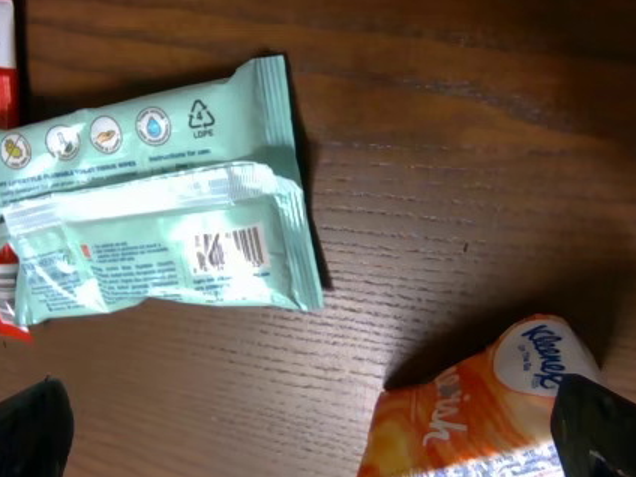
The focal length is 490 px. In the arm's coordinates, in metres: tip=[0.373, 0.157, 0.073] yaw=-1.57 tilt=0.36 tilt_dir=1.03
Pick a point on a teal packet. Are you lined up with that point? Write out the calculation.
Teal packet: pixel (192, 236)
Spot straight below the gripper: (377, 287)
Error right in the picture ~ -0.062 m
Error up in the picture ~ 0.018 m
Picture right, in the arm's axes = (cos(yaw), sin(yaw)) = (cos(-1.57), sin(-1.57)) = (0.001, -1.000)
Picture up, in the arm's axes = (-sin(yaw), cos(yaw)) = (1.000, 0.001)
Move = error right * picture right + error up * picture up = -0.062 * (0.001, -1.000) + 0.018 * (1.000, 0.001) = (0.018, 0.062) m
New position = tip + move = (0.373, 0.157) + (0.018, 0.062) = (0.391, 0.219) m
Length of the move = sqrt(0.018**2 + 0.062**2) = 0.065 m
Lined up (within 0.02 m)? 0.065 >= 0.02, so no
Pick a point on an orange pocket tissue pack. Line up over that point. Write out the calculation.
Orange pocket tissue pack: pixel (459, 461)
Spot straight below the gripper: (377, 287)
Error right in the picture ~ 0.031 m
Error up in the picture ~ -0.027 m
Picture right, in the arm's axes = (cos(yaw), sin(yaw)) = (cos(-1.57), sin(-1.57)) = (0.001, -1.000)
Picture up, in the arm's axes = (-sin(yaw), cos(yaw)) = (1.000, 0.001)
Move = error right * picture right + error up * picture up = 0.031 * (0.001, -1.000) + (-0.027) * (1.000, 0.001) = (-0.027, -0.031) m
New position = tip + move = (0.373, 0.157) + (-0.027, -0.031) = (0.346, 0.126) m
Length of the move = sqrt((-0.027)**2 + (-0.031)**2) = 0.041 m
Lined up before moving (within 0.02 m)? 0.041 >= 0.02, so no
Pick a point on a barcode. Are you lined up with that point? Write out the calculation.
Barcode: pixel (233, 248)
Spot straight below the gripper: (377, 287)
Error right in the picture ~ -0.047 m
Error up in the picture ~ 0.015 m
Picture right, in the arm's axes = (cos(yaw), sin(yaw)) = (cos(-1.57), sin(-1.57)) = (0.001, -1.000)
Picture up, in the arm's axes = (-sin(yaw), cos(yaw)) = (1.000, 0.001)
Move = error right * picture right + error up * picture up = -0.047 * (0.001, -1.000) + 0.015 * (1.000, 0.001) = (0.015, 0.047) m
New position = tip + move = (0.373, 0.157) + (0.015, 0.047) = (0.388, 0.204) m
Length of the move = sqrt(0.015**2 + 0.047**2) = 0.049 m
Lined up (within 0.02 m)? 0.049 >= 0.02, so no
